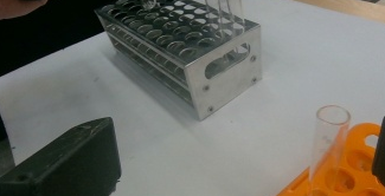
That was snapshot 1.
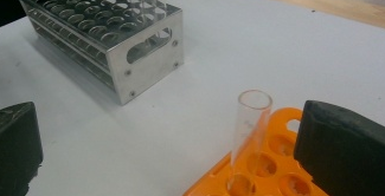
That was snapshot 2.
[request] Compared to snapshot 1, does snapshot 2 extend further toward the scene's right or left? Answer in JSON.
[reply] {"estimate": "right"}
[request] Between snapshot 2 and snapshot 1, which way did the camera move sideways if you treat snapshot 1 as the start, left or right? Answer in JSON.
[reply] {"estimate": "right"}
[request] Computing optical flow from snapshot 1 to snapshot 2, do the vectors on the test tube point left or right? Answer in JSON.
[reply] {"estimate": "left"}
